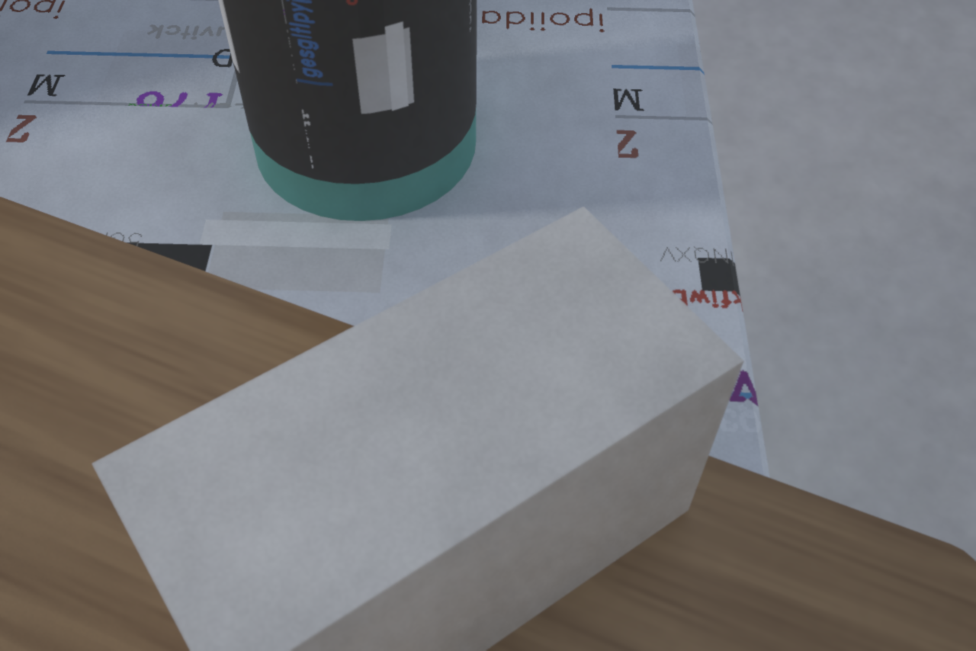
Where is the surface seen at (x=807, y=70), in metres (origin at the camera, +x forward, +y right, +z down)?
(1.569, 0.499, -0.399)

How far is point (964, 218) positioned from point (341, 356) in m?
1.39

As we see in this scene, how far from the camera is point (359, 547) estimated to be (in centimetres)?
16.2

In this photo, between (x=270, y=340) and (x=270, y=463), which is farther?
(x=270, y=340)

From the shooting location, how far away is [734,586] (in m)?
0.22

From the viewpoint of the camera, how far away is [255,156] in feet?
0.97

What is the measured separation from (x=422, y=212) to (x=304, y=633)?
15.9 cm

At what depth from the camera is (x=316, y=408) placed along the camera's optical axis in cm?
17.8

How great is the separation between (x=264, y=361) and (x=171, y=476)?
3.54 inches

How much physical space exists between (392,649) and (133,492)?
0.05 metres

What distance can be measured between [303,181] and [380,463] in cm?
13.0

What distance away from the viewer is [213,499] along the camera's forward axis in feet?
0.55

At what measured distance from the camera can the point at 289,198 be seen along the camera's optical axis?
0.29 metres

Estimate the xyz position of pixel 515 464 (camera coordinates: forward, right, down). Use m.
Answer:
(0.172, 0.005, 0.024)

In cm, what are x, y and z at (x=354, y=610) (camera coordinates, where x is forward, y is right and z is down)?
(15.6, -2.1, 4.4)

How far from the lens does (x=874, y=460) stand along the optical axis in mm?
1148

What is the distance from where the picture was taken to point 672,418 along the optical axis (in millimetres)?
184

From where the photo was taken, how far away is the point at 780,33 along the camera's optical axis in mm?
1625

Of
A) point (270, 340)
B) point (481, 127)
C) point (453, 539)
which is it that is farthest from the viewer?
point (481, 127)

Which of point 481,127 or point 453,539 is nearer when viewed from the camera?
point 453,539

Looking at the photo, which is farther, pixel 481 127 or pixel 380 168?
pixel 481 127

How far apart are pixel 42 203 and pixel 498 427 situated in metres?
0.18

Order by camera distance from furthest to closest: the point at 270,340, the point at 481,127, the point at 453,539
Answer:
the point at 481,127
the point at 270,340
the point at 453,539
